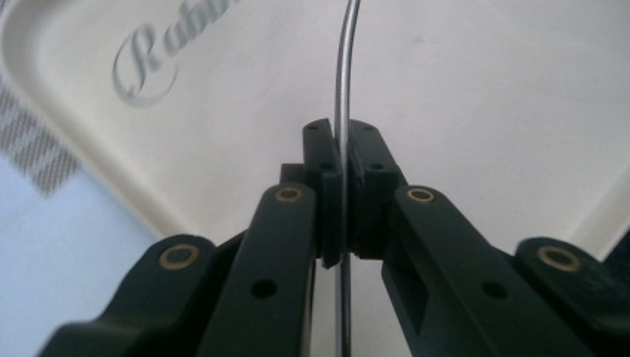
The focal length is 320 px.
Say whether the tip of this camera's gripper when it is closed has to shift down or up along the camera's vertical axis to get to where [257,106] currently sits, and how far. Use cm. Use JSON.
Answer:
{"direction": "up", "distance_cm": 3.0}

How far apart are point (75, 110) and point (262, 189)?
9.1cm

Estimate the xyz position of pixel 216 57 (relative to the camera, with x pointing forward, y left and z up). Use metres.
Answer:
(0.153, 0.047, 0.058)

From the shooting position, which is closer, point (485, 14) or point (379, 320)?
point (379, 320)

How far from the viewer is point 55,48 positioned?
0.479 ft

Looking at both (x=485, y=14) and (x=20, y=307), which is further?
(x=485, y=14)

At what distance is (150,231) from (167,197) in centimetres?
1.8

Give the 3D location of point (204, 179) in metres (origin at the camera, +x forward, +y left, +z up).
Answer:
(0.147, 0.050, 0.000)

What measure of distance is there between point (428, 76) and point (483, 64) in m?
0.031

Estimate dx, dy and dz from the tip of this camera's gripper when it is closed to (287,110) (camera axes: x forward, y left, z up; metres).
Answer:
(0.046, 0.018, 0.028)

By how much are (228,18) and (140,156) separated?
0.078 meters

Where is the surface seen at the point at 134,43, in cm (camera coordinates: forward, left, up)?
(15.0, 8.5, 6.3)

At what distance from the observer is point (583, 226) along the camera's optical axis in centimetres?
16.2

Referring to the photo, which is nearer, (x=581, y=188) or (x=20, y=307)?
(x=20, y=307)

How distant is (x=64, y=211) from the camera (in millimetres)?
142

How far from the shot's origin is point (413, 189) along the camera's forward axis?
0.084m

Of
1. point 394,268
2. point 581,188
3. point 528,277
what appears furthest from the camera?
point 581,188

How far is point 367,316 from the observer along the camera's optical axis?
0.148 meters

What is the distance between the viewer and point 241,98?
0.499ft

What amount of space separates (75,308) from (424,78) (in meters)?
0.193

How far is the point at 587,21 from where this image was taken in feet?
0.574

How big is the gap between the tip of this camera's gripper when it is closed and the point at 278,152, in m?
0.049

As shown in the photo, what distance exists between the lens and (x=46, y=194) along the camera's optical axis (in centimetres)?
14.2

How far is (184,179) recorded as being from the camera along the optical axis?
0.146 m

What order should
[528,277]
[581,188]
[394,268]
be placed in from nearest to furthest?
[528,277]
[394,268]
[581,188]

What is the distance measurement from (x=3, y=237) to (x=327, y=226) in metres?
0.147

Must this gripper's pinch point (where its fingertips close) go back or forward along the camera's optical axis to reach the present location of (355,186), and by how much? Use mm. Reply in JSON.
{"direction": "back", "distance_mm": 17}
